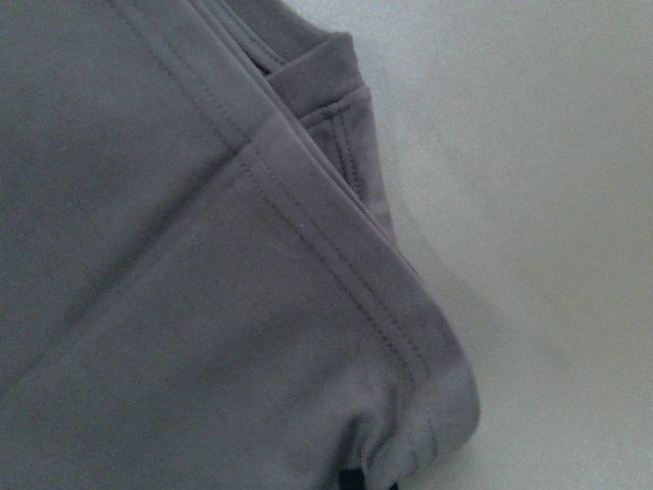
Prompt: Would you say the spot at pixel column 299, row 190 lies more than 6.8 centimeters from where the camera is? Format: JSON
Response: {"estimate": true}

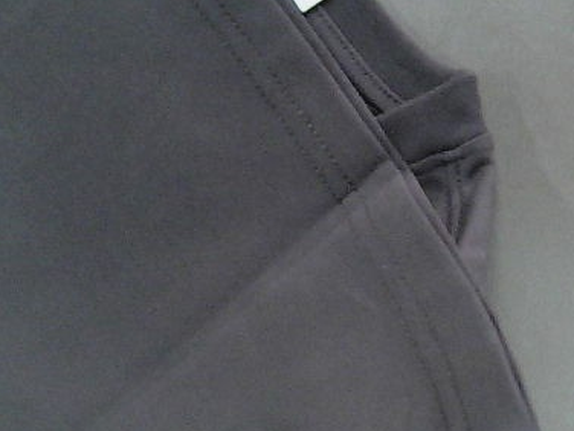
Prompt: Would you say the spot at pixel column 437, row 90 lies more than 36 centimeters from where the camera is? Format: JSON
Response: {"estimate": false}

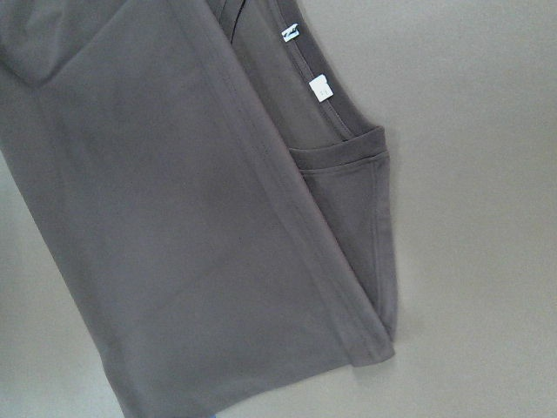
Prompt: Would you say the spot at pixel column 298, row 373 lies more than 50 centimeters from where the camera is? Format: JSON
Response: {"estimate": false}

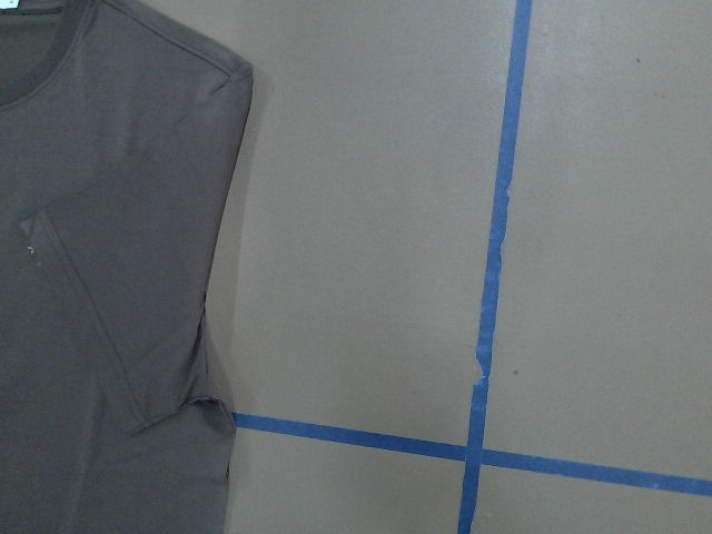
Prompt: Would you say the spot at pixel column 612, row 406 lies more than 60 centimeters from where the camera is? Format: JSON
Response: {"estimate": false}

